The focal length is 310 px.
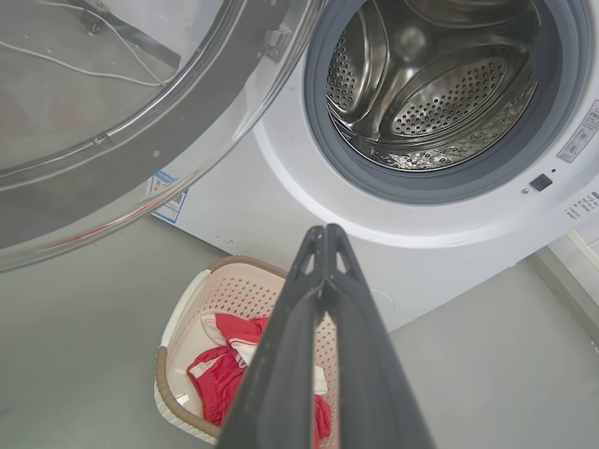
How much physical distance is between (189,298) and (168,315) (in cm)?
18.1

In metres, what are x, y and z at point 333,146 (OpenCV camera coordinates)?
(0.050, -0.115, 0.446)

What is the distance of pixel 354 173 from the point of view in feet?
1.530

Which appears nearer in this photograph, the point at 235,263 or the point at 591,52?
the point at 591,52

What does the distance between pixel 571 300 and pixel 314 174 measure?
1.689 m

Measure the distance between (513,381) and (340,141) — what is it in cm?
93.1

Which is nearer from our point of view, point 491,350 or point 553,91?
point 553,91

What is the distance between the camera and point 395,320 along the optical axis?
2.192ft

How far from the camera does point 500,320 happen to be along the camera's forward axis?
3.333ft

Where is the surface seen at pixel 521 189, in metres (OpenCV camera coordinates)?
(0.329, -0.051, 0.417)

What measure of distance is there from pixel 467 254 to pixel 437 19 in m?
0.493

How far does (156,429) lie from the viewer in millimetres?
445

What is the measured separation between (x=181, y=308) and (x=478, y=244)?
448 mm

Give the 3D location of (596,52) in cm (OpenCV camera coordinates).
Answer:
(33.0, -19.3, 28.9)

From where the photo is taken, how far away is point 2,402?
389 mm

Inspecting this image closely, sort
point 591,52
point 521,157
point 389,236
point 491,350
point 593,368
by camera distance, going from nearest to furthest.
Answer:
point 591,52, point 521,157, point 389,236, point 491,350, point 593,368

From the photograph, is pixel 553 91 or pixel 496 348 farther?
pixel 496 348

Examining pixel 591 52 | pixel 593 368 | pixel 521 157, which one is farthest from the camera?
pixel 593 368

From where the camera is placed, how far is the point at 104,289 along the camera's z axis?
20.59 inches

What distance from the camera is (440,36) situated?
0.613 meters

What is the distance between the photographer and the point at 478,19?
1.845ft

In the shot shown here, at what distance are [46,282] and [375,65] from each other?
2.458ft

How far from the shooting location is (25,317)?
453 mm
